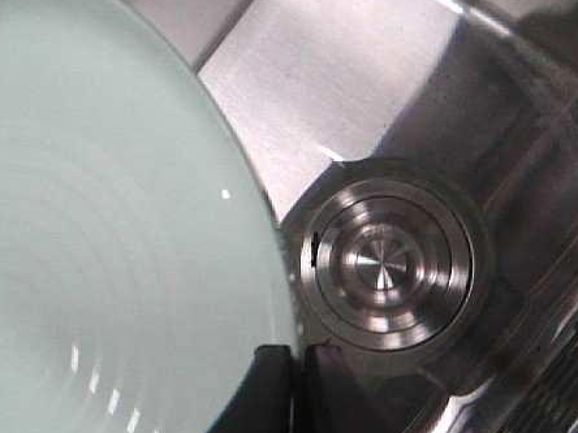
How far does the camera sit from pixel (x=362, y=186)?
0.426 m.
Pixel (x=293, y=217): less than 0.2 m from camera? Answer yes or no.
No.
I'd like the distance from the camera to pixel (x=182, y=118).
0.143 m.
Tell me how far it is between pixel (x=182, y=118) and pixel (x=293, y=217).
0.294 m.
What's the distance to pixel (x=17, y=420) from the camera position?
0.164 m.
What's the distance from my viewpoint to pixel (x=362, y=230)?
0.422 m.
